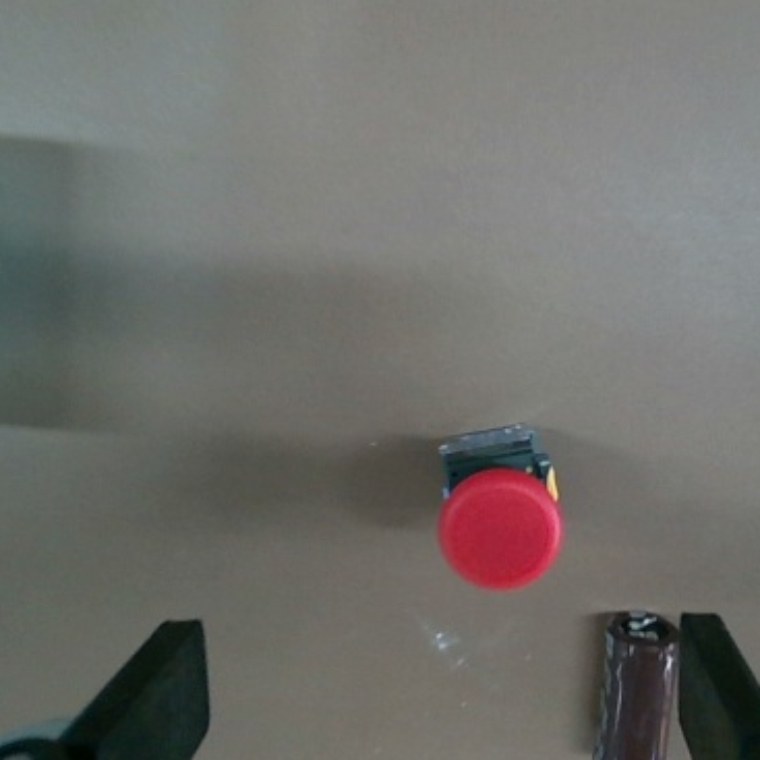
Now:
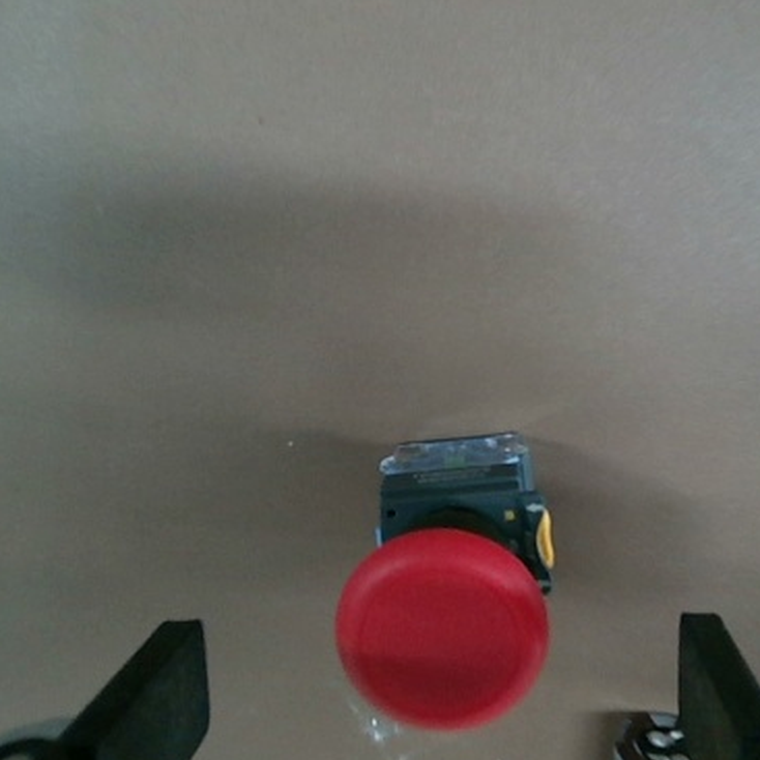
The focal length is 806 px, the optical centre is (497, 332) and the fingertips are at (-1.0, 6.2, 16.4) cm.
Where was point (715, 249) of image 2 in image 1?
[645, 294]
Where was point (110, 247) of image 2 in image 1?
[244, 319]
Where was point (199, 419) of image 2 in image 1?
[310, 431]
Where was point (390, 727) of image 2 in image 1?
[450, 638]
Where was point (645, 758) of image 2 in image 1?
[626, 635]
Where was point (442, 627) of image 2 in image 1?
[501, 522]
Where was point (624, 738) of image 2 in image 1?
[612, 624]
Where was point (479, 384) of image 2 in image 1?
[497, 393]
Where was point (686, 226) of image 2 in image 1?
[625, 280]
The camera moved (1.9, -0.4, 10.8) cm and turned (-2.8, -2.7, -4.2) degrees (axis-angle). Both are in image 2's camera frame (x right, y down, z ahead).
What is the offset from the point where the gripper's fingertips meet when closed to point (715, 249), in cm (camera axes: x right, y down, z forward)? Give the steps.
In image 1: (645, 294)
Lens distortion: small
Without the rotation = (645, 294) rotated by (2.8, 2.7, 4.2) degrees = (689, 266)
Disparity in x = 689 - 715 = -26 px
Pixels from centre = 689 - 497 = 192 px
Depth = (focal length * move right - pixels from centre * move ahead) / disparity = (806 * 1.9 - 192 * 10.8) / (-26) = (1531.4 - 2073.6) / (-26) = -542.2 / (-26) = 20.9 cm
Right of the camera = (x - centre x) * depth / focal length = (715 - 497) * 20.9 / 806 = 5.7 cm
Down from the camera = (y - centre y) * depth / focal length = (249 - 332) * 20.9 / 806 = -2.2 cm
Offset = (right, down, depth) - fingertips = (5.7, -2.2, 20.9) - (-1.0, 6.2, 16.4) = (6.7, -8.4, 4.5) cm
Between the fingers? no
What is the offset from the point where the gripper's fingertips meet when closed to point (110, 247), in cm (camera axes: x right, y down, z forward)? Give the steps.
In image 1: (244, 319)
Lens distortion: small
Without the rotation = (244, 319) rotated by (2.8, 2.7, 4.2) degrees = (288, 263)
Disparity in x = 288 - 110 = 178 px
Pixels from centre = 288 - 497 = -209 px
Depth = (focal length * move right - pixels from centre * move ahead) / disparity = (806 * 1.9 - (-209) * 10.8) / 178 = (1531.4 - (-2257.2)) / 178 = 3788.6 / 178 = 21.3 cm
Right of the camera = (x - centre x) * depth / focal length = (110 - 497) * 21.3 / 806 = -10.2 cm
Down from the camera = (y - centre y) * depth / focal length = (247 - 332) * 21.3 / 806 = -2.2 cm
Offset = (right, down, depth) - fingertips = (-10.2, -2.2, 21.3) - (-1.0, 6.2, 16.4) = (-9.2, -8.4, 4.9) cm
Between the fingers? no
